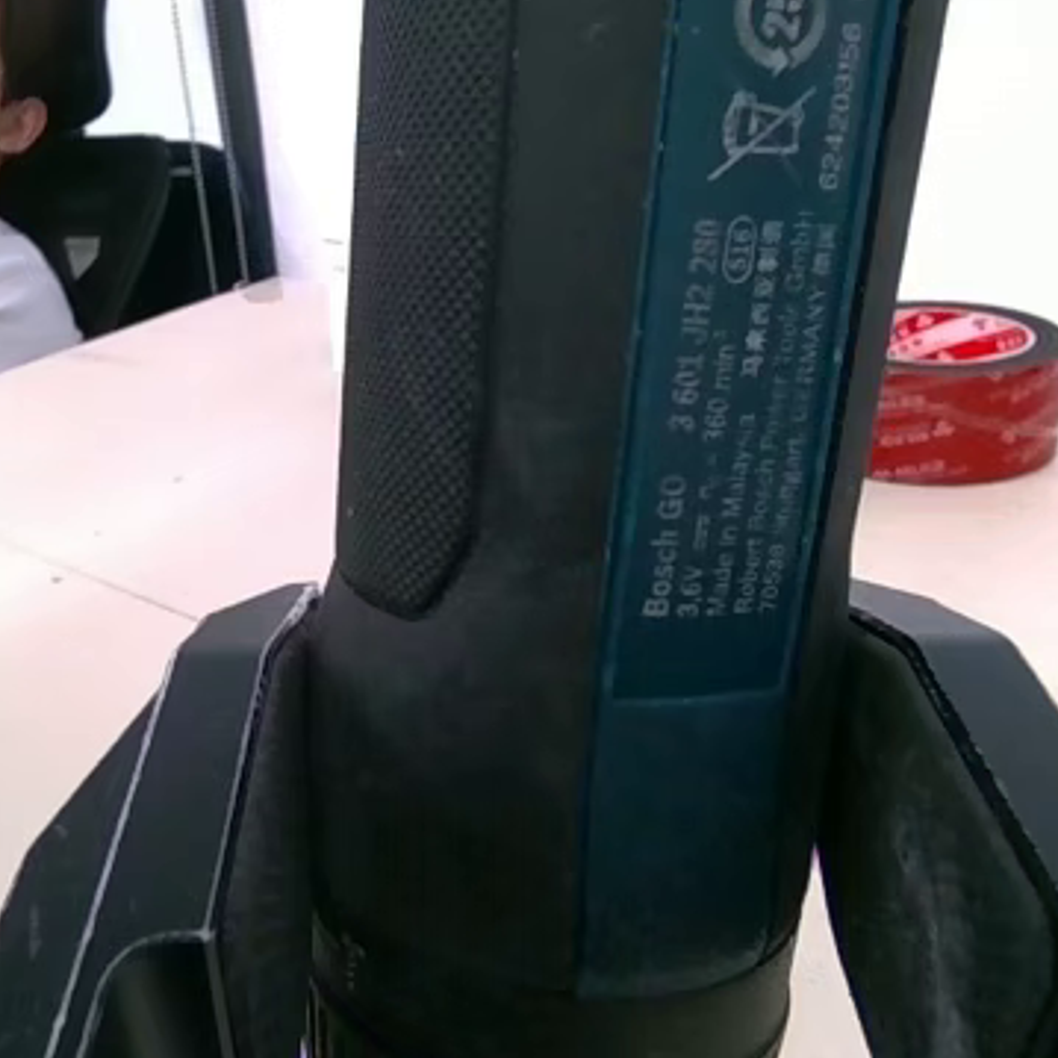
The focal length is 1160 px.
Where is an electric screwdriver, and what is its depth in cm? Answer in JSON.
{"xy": [649, 72], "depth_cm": 6.1}
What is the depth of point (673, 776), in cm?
7.3
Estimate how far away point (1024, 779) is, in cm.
6.4
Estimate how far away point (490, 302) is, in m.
0.066
